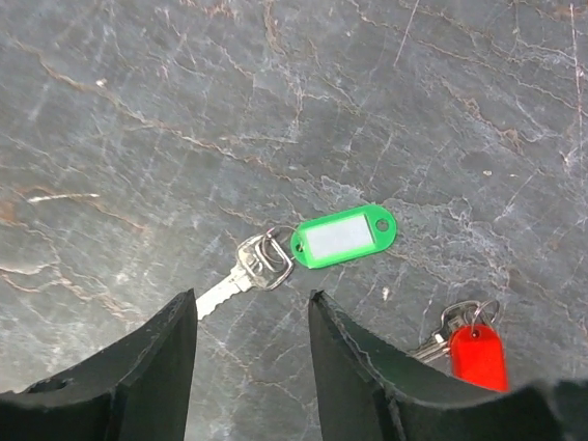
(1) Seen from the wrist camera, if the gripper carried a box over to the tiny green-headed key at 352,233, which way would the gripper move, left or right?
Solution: right
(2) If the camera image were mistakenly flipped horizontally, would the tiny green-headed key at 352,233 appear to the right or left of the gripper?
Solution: left
